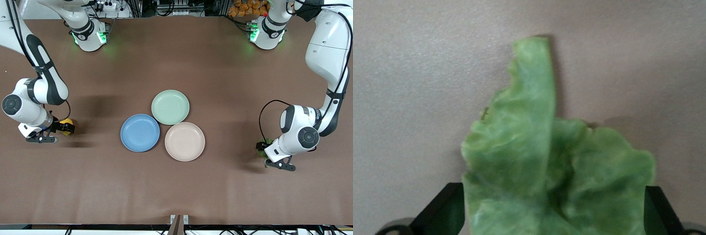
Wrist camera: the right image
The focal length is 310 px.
Operator: Are my finger tips less than 2.3 centimeters off from the lettuce located at <555, 184>?
[1] No
[2] Yes
Robot: [2]
